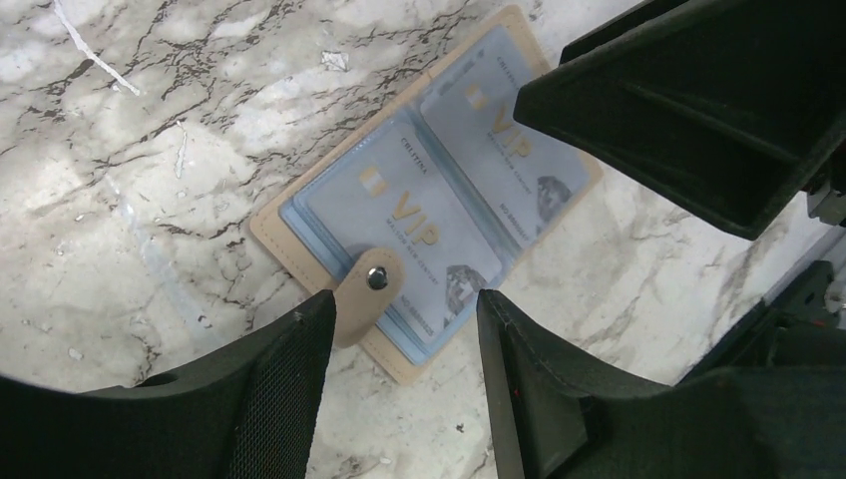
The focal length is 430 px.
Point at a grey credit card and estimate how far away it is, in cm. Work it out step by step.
Location: (524, 170)
Edges: (456, 63), (563, 206)
Size in pixels = √((563 - 456)² + (206 - 63)²) = 179 px
Real size ≈ 9.5 cm
Distance from the camera = focal length × real size / size in pixels = 430 × 9.5 / 179 = 22.8 cm
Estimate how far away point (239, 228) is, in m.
0.166
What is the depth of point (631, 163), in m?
0.130
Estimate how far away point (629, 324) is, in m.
0.274
